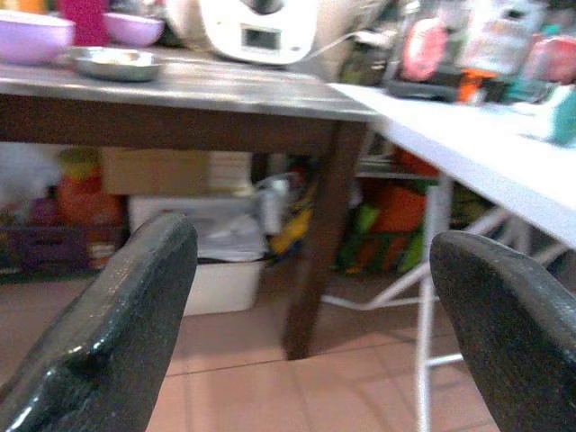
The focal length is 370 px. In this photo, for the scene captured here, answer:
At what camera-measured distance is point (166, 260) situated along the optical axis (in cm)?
7.7

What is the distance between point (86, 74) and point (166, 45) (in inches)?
20.78

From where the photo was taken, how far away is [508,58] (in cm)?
104.1

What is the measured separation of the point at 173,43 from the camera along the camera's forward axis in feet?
3.332

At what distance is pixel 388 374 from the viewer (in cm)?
101.6

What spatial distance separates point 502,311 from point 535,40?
4.147 feet

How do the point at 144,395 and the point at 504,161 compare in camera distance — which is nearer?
the point at 144,395

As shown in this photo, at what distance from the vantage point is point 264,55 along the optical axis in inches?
36.17

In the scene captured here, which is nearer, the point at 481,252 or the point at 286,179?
the point at 481,252

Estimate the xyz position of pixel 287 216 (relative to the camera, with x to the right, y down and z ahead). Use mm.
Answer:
(-13, 4, 1162)

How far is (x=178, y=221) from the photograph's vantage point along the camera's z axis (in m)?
0.091

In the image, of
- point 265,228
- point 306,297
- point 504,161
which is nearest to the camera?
point 504,161

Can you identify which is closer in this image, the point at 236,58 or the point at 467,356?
the point at 467,356

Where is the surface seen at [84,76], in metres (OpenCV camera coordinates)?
(-0.318, -0.212, 0.557)

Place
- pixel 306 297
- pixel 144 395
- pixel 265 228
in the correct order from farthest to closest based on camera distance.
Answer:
pixel 265 228 > pixel 306 297 > pixel 144 395

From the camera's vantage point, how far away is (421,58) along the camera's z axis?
36.58 inches

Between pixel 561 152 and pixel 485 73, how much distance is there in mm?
464

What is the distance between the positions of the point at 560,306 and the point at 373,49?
1144 millimetres

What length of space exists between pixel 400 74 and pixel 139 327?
1022mm

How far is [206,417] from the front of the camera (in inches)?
33.66

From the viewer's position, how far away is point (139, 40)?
915 mm

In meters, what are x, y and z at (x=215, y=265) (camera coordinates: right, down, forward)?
(-0.209, 0.140, 1.007)
